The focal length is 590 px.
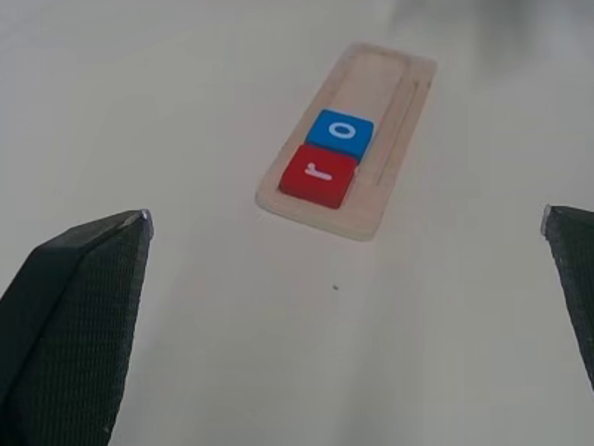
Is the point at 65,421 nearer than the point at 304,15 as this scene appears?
Yes

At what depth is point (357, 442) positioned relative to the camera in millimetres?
199

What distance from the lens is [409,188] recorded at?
0.925ft

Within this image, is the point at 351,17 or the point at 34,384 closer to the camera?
the point at 34,384

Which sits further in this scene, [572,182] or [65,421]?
[572,182]

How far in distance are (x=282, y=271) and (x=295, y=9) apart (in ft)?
0.749

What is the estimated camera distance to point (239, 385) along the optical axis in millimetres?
208

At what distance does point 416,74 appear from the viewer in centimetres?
34.9

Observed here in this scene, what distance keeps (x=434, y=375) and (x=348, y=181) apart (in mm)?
99

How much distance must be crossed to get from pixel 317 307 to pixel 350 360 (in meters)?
0.025

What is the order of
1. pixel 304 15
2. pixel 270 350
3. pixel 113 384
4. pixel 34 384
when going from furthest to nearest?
pixel 304 15 → pixel 270 350 → pixel 113 384 → pixel 34 384

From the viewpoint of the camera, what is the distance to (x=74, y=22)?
1.181 feet

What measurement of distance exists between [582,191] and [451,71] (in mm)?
112

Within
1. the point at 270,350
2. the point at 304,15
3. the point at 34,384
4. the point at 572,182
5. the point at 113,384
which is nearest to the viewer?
the point at 34,384

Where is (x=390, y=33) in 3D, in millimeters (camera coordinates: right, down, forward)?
(62, -127, 384)

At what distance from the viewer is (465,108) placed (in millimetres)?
332

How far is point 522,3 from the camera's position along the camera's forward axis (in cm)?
44.4

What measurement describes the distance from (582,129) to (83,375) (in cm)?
33.1

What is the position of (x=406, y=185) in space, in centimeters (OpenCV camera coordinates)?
(5.3, -1.8, 28.3)

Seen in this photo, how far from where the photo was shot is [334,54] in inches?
14.07

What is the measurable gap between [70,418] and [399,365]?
0.166m

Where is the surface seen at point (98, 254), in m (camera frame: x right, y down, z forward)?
(-0.027, 0.004, 0.081)

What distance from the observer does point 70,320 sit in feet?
0.233
